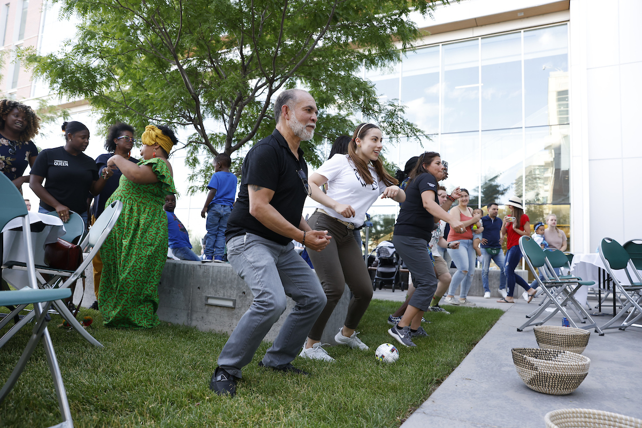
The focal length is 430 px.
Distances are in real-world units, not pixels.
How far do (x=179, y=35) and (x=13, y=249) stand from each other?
4370mm

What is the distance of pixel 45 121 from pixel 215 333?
18727 millimetres

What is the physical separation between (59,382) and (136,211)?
8.13ft

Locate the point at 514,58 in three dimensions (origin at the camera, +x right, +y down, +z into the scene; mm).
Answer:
(6575, -5287, 14539)

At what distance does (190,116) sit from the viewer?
7.70 metres

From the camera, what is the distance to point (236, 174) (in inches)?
331

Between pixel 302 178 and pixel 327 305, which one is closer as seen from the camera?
pixel 302 178

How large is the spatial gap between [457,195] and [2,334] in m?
4.73

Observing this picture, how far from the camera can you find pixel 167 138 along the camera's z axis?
4.21 m

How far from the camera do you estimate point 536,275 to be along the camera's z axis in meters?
4.80

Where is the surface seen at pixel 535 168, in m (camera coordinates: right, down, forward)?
(6.87, -1.47, 13.76)

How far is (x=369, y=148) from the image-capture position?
380 centimetres

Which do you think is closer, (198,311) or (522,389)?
(522,389)

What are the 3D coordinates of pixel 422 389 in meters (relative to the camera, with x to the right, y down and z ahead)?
(0.63, 1.08, 2.64)

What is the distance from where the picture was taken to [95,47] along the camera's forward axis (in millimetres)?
6902

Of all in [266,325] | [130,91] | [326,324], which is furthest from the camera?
[130,91]

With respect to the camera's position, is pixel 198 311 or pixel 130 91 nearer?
pixel 198 311

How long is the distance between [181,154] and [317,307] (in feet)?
54.4

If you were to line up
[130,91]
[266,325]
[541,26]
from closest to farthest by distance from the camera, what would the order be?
1. [266,325]
2. [130,91]
3. [541,26]

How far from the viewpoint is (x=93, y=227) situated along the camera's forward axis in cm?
369

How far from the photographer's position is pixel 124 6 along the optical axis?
20.6 ft

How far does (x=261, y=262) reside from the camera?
255 centimetres

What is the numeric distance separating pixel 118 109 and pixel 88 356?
5676mm
